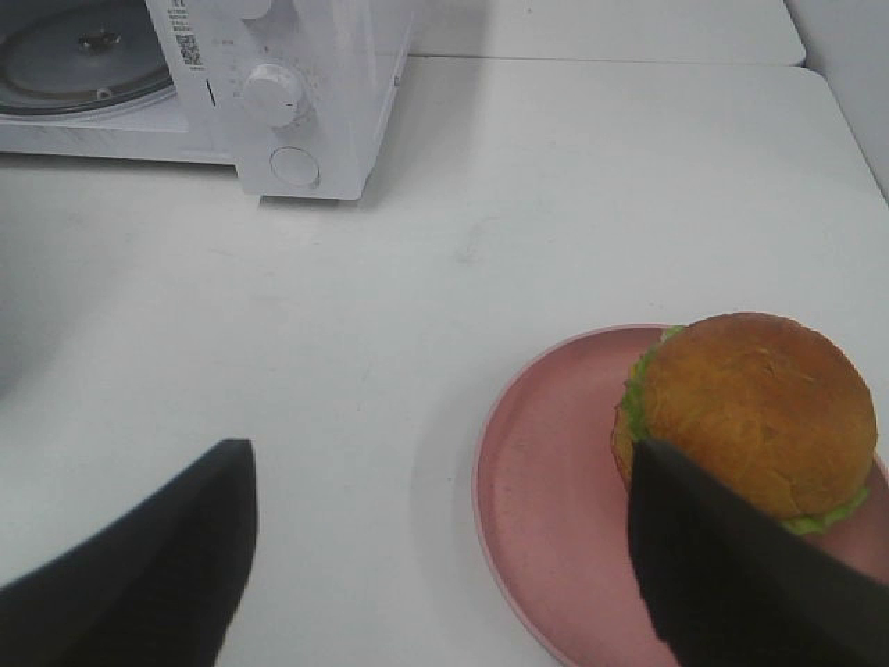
### Which is farther out, the burger or the pink plate?
the pink plate

### Measure the width of the round button near <295, 166> from the image.
about 3.6 cm

### Length of the straight line joining the microwave near <275, 89> and the burger near <752, 392>?
about 33.1 cm

